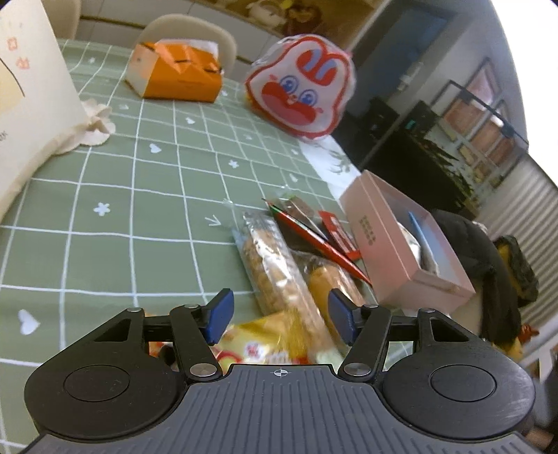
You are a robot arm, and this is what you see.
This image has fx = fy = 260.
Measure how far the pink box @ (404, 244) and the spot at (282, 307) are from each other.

18.4 cm

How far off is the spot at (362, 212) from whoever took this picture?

36.1 cm

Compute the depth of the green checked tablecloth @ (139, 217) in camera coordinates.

18.9 cm

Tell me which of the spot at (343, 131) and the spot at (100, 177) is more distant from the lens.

The spot at (343, 131)

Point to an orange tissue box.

(178, 71)

